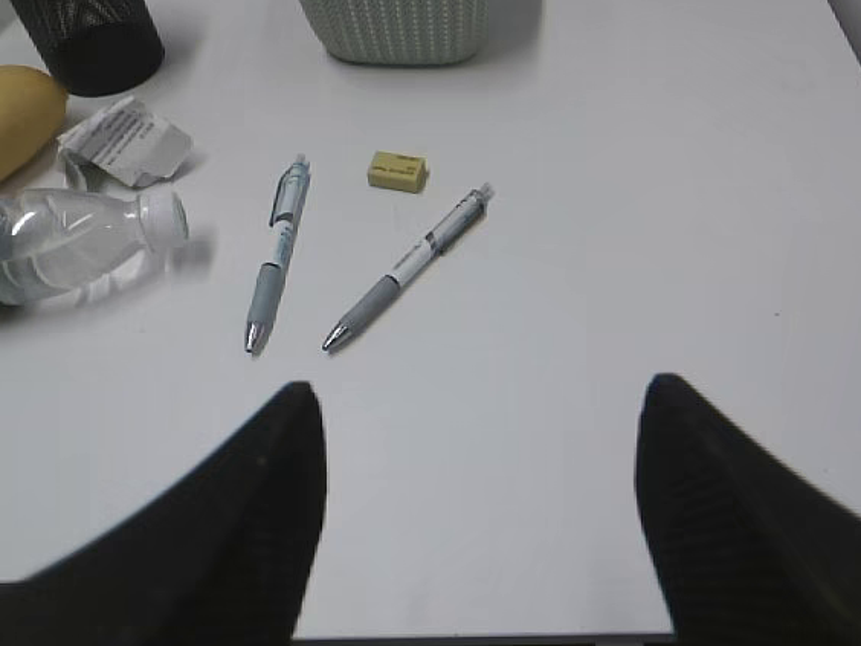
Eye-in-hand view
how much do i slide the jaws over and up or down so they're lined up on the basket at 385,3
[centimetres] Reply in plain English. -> Approximately 5.6 centimeters left and 3.4 centimeters up.
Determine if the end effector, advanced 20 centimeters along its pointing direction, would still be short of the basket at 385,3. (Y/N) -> Y
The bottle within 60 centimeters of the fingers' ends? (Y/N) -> Y
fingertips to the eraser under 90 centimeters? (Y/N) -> Y
